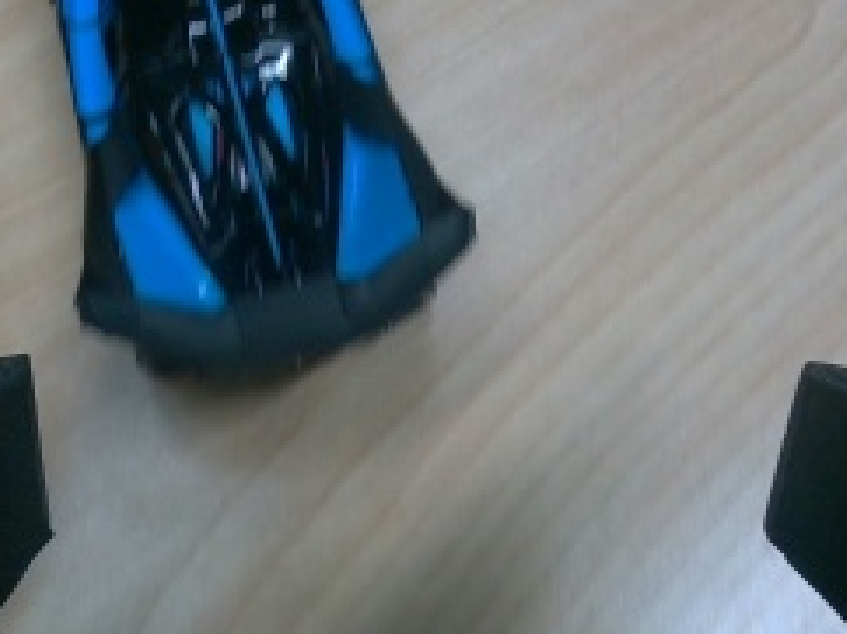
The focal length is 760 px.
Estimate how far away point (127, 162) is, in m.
0.142
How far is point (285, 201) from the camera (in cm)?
13.7
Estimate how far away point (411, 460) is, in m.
0.148
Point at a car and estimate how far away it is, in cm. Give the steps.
Position in the image: (278, 222)
Opposite edges: (90, 162), (410, 133)
Apparent span = √((410 - 90)² + (162 - 133)²) = 321 px
True span ≈ 6.1 cm
Distance from the camera = focal length · true span / apparent span = 760 · 6.1 / 321 = 14.4 cm
